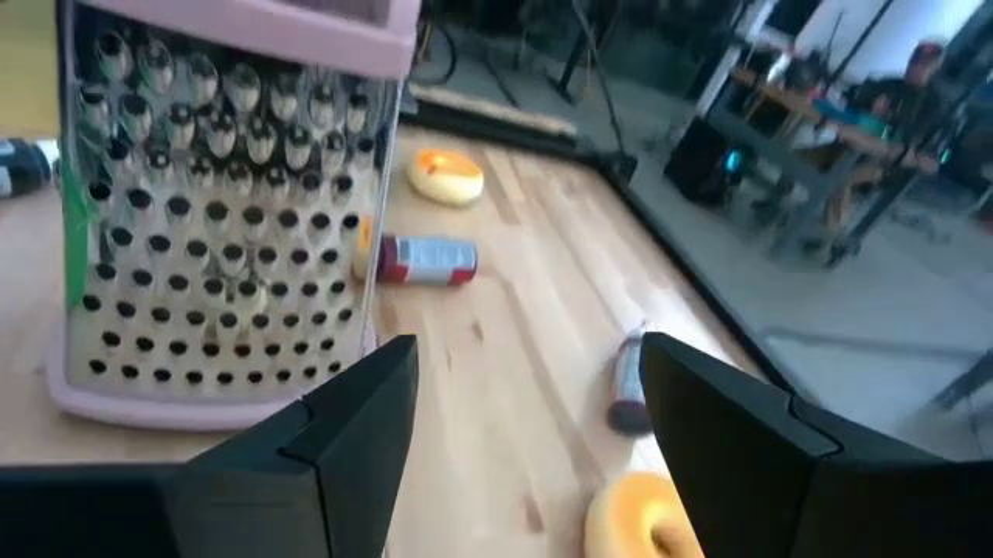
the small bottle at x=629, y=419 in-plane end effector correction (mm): right: 79, down: 152
